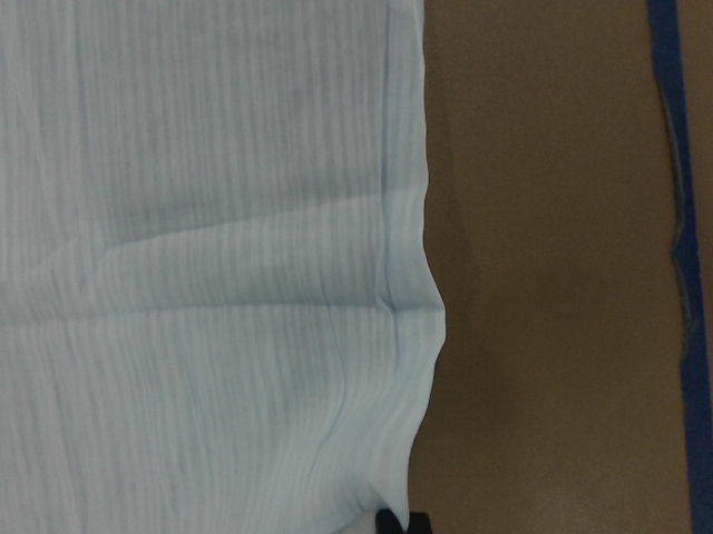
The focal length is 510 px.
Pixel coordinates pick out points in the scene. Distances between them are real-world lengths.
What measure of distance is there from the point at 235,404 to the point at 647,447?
15.7cm

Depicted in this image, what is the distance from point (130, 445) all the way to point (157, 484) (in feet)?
0.06

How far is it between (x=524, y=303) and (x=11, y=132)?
0.691 feet

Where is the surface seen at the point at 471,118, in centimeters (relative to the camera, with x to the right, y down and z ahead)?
(4.1, -5.4, 18.8)

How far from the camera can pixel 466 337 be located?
0.19 metres

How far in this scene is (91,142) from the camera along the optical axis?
0.660ft

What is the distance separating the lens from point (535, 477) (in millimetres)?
195

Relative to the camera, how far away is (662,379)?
0.19 m

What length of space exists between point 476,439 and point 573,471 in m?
0.04

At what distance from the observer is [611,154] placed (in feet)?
0.60

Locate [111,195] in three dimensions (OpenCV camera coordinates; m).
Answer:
(-0.096, -0.028, 0.202)

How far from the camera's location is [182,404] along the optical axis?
0.673ft

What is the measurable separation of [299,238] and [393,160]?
0.05 metres

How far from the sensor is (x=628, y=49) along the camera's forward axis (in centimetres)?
18.1

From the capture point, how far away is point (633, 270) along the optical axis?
186mm

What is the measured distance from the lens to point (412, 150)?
7.46 inches

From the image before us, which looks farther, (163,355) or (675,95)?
(163,355)

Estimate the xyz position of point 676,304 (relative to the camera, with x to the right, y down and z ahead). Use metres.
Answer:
(0.115, 0.014, 0.186)

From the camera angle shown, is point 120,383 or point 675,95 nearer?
point 675,95

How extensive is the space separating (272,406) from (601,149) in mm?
155

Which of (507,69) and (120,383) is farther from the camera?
(120,383)
